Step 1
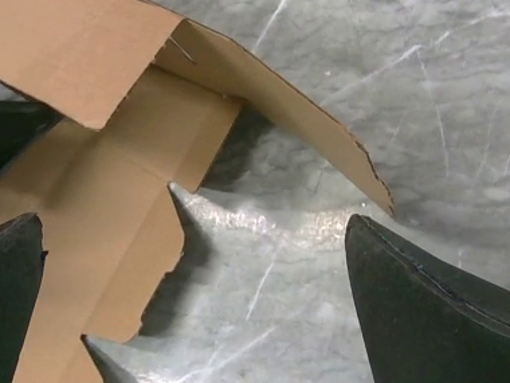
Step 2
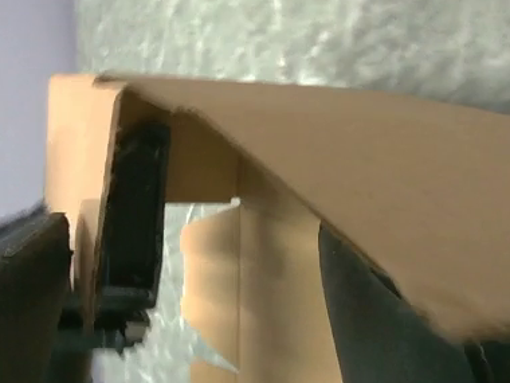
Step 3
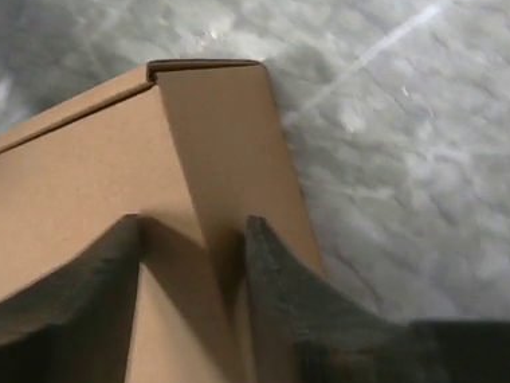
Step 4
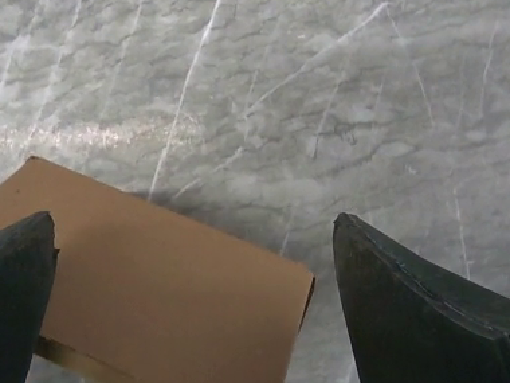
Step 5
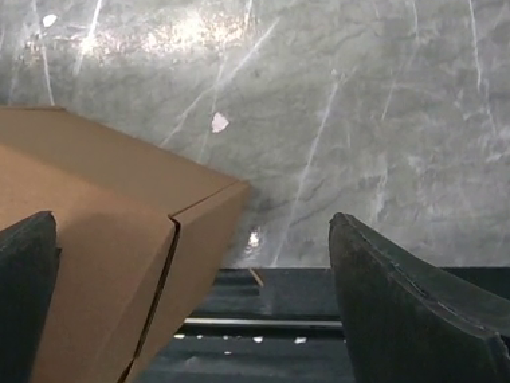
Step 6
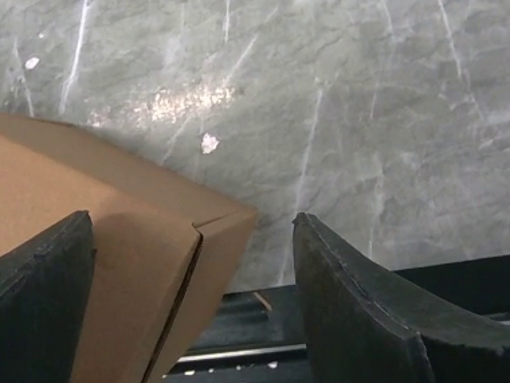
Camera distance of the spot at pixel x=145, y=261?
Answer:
about 14.7 cm
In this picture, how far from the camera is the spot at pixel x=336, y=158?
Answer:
about 24.4 cm
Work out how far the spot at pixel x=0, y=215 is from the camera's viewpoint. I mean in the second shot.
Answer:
about 72.1 cm
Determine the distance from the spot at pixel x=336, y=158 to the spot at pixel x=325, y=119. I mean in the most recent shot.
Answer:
about 1.8 cm
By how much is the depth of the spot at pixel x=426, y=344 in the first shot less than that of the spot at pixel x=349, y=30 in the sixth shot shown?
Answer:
14.2 cm
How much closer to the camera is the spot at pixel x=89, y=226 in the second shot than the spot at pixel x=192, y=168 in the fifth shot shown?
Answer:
6.5 cm
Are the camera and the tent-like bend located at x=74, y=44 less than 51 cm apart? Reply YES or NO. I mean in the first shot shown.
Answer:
YES
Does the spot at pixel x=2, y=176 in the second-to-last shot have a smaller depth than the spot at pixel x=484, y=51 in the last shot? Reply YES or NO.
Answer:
YES
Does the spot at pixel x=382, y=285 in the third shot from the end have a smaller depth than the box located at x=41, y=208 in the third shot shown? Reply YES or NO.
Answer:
YES
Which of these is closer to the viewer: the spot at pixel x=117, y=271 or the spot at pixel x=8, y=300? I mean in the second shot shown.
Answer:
the spot at pixel x=8, y=300
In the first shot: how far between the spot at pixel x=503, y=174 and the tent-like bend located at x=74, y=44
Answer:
about 19.1 cm
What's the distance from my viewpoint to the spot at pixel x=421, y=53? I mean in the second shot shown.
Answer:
about 24.2 cm
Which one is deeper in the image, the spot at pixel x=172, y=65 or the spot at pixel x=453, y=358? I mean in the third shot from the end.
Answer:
the spot at pixel x=172, y=65
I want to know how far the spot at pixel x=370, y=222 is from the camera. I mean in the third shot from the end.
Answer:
about 27.4 cm
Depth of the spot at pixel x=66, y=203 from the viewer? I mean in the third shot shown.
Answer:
about 15.5 cm
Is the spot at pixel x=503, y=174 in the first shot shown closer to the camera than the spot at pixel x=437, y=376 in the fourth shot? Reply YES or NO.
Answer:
NO
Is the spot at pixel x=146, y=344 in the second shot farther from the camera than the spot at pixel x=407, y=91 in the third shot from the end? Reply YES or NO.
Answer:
YES
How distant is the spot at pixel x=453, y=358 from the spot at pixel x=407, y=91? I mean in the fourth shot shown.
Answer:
about 21.4 cm
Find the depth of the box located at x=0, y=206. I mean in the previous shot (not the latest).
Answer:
about 15.8 cm
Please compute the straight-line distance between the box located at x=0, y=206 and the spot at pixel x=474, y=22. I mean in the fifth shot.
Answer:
about 20.0 cm
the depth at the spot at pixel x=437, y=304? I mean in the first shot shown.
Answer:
about 9.2 cm
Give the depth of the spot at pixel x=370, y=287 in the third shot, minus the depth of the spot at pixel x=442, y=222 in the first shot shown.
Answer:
-5.8 cm
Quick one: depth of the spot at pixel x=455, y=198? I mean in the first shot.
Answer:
about 24.1 cm
